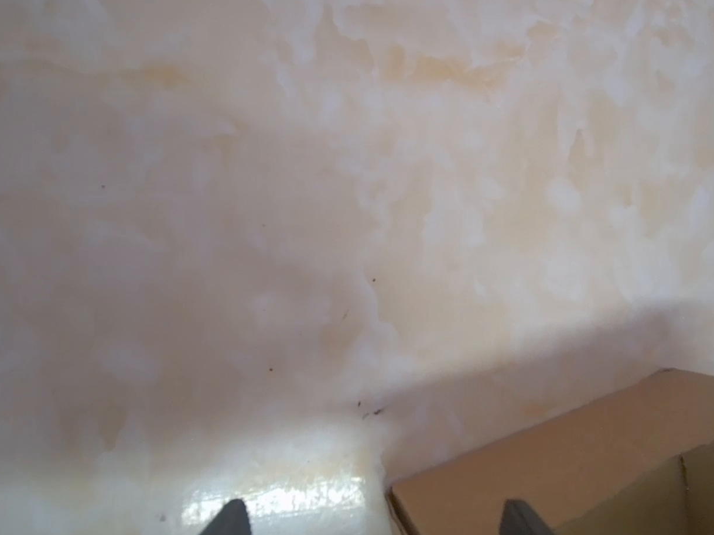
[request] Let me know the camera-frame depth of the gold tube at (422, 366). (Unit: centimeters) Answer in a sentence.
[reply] I don't see the gold tube anywhere in the frame.
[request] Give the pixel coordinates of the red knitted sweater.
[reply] I can't tell, because I don't see any red knitted sweater.
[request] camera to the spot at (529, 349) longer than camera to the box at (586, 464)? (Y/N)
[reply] Y
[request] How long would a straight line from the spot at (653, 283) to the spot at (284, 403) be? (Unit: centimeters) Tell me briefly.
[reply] Best guess: 17.3 centimetres.
